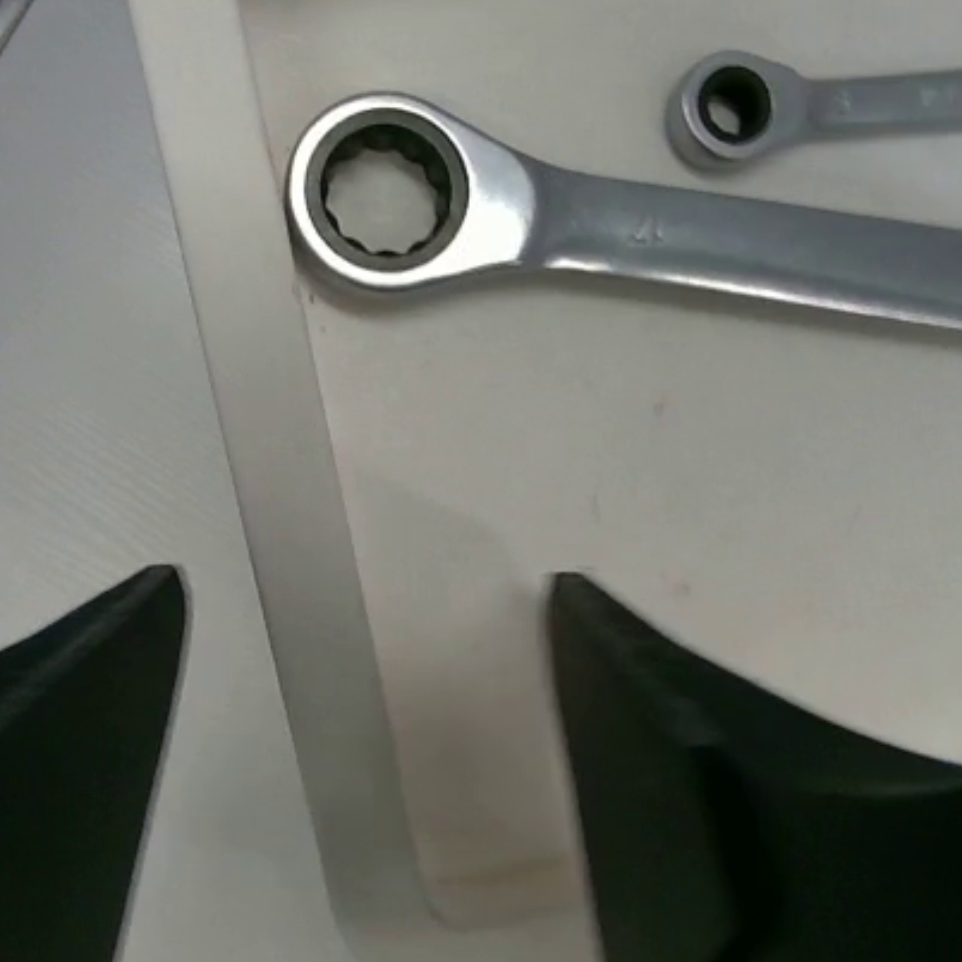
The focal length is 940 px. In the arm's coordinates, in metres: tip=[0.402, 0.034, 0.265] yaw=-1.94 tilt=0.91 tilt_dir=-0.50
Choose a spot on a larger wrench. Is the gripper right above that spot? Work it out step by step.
Larger wrench: at (515, 214)
Where the gripper would land: (367, 588)
Offset right in the picture ≈ 0.023 m
Offset up in the picture ≈ 0.059 m
Picture right, in the arm's axes = (cos(yaw), sin(yaw)) = (cos(-1.94), sin(-1.94)) = (-0.361, -0.933)
Picture up, in the arm's axes = (-sin(yaw), cos(yaw)) = (0.933, -0.361)
Move = offset right · picture right + offset up · picture up = 0.023 · (-0.361, -0.933) + 0.059 · (0.933, -0.361) = (0.047, -0.043) m
Goal = tip + move = (0.402, 0.034) + (0.047, -0.043) = (0.449, -0.009) m
Length of the move = √(0.047² + (-0.043)²) = 0.064 m
Lined up (within 0.02 m)? 0.064 ≥ 0.02, so no
